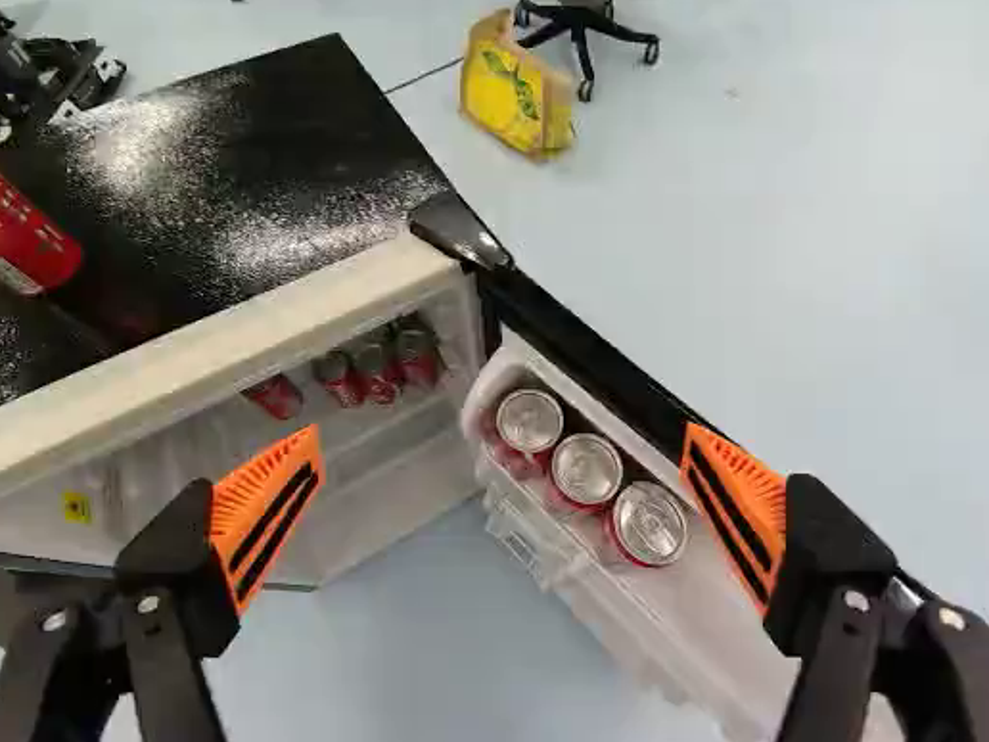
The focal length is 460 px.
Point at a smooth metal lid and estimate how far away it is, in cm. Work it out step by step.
Location: (646, 516)
Edge pixels: (625, 549), (675, 499)
Span in pixels = sqrt((675 - 625)^2 + (549 - 499)^2) = 71 px
Real span ≈ 5.0 cm
Depth = focal length * real span / span in pixels = 460 * 5.0 / 71 = 32.4 cm
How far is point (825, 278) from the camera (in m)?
1.324
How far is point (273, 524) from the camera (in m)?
0.147
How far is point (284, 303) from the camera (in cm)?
34.2
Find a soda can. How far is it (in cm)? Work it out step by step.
Location: (416, 353)
Edge pixels: (410, 325), (426, 387)
Span in pixels = sqrt((426 - 410)^2 + (387 - 325)^2) = 64 px
Real span ≈ 9.7 cm
Depth = focal length * real span / span in pixels = 460 * 9.7 / 64 = 69.7 cm
